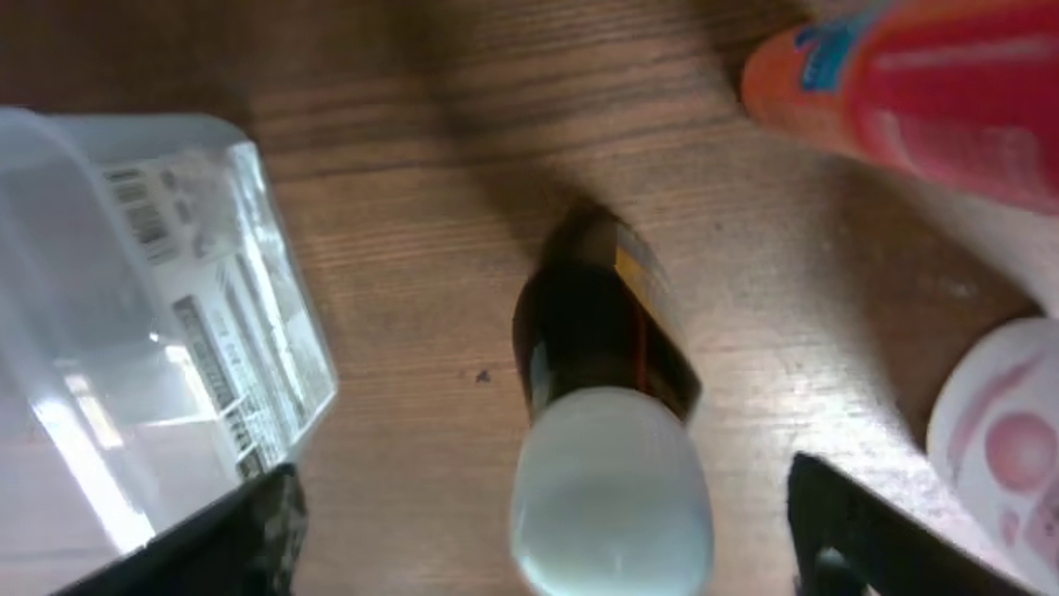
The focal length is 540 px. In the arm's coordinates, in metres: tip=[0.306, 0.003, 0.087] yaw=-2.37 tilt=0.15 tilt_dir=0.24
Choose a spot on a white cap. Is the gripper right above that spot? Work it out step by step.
White cap: at (613, 523)
Going straight down, the gripper lands at: (523, 493)
Error right in the picture ≈ 0.015 m
Error up in the picture ≈ 0.012 m (as if seen from straight overhead; perspective puts the point's pixel below the landing spot)
Picture right, in the arm's axes = (cos(yaw), sin(yaw)) = (cos(-2.37), sin(-2.37)) = (-0.717, -0.697)
Picture up, in the arm's axes = (-sin(yaw), cos(yaw)) = (0.697, -0.717)
Move = error right × picture right + error up × picture up = 0.015 × (-0.717, -0.697) + 0.012 × (0.697, -0.717) = (-0.002, -0.019) m
Goal = tip + move = (0.306, 0.003) + (-0.002, -0.019) = (0.304, -0.016) m
Length of the move = √((-0.002)² + (-0.019)²) = 0.019 m
Lined up (within 0.02 m)? 0.019 < 0.02, so yes
